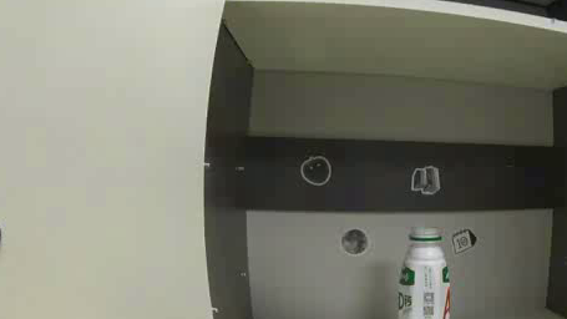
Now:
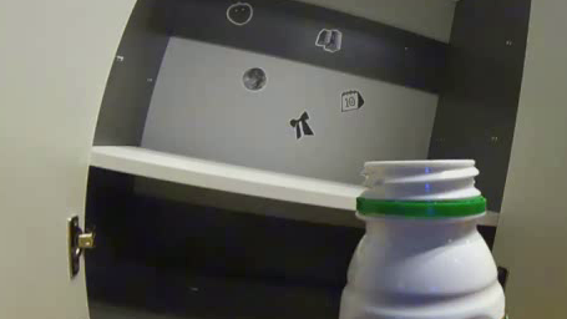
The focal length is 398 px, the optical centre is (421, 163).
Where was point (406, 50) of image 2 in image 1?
[510, 169]
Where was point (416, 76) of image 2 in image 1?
[527, 195]
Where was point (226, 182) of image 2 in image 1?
out of view
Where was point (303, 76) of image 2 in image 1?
[406, 226]
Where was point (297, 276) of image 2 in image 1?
out of view
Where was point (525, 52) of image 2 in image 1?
out of view
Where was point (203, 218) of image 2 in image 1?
out of view
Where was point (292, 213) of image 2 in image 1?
out of view
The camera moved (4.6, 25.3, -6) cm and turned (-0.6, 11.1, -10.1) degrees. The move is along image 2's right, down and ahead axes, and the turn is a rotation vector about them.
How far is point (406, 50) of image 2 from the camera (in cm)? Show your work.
Match in image 1: (510, 169)
Lens distortion: too large to triangulate
Estimated depth: about 70.9 cm
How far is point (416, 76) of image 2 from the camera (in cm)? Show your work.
Match in image 1: (527, 195)
Lens distortion: too large to triangulate
Estimated depth: about 72.1 cm
